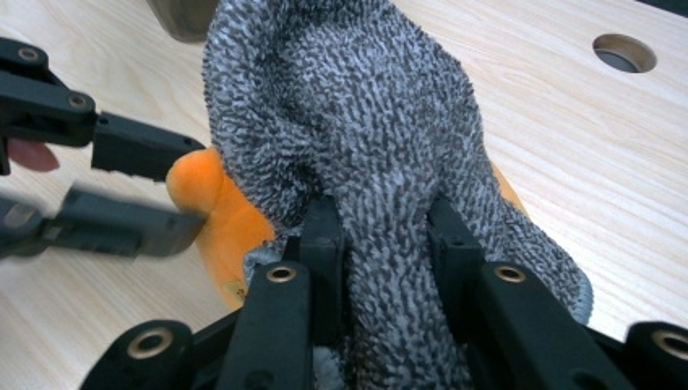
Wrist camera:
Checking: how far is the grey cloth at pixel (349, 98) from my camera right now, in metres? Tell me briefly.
Close to 0.081 metres.
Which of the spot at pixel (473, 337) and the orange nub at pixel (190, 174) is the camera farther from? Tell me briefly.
That's the orange nub at pixel (190, 174).
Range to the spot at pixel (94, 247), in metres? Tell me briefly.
It's 0.110 metres away.
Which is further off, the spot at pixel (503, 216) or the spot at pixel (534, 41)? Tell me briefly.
I think the spot at pixel (534, 41).
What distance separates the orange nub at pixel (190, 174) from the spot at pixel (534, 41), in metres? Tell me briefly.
About 0.313 metres apart.
